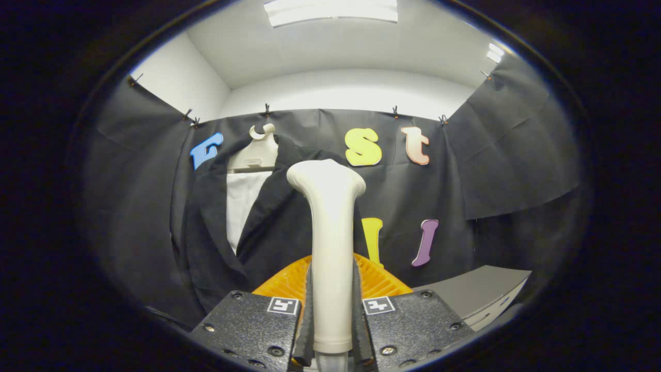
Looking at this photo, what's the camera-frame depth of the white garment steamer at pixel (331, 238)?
4.6 inches
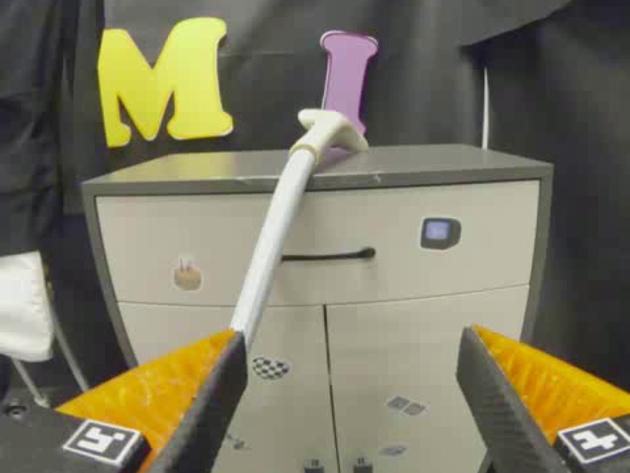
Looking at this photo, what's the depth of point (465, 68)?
36.1 inches
